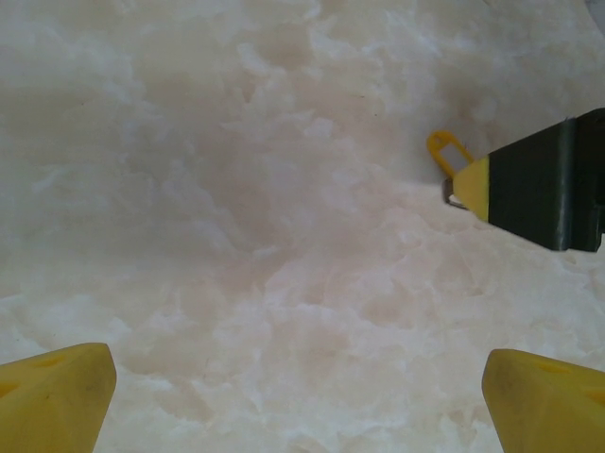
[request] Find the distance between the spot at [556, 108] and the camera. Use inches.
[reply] 11.5 in.
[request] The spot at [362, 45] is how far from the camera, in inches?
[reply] 10.1 in.
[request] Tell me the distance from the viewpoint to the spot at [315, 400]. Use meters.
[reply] 0.199 m.
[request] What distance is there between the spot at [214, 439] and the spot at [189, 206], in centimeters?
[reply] 12.0 cm.
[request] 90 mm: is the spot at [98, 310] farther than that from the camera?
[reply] Yes.
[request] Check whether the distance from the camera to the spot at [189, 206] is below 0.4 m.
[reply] Yes.
